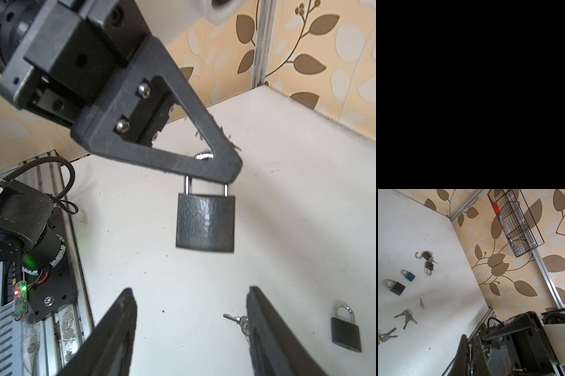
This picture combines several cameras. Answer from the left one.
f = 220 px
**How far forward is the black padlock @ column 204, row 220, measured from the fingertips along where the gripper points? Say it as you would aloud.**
Three centimetres.

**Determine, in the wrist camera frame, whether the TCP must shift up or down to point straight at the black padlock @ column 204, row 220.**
Up.

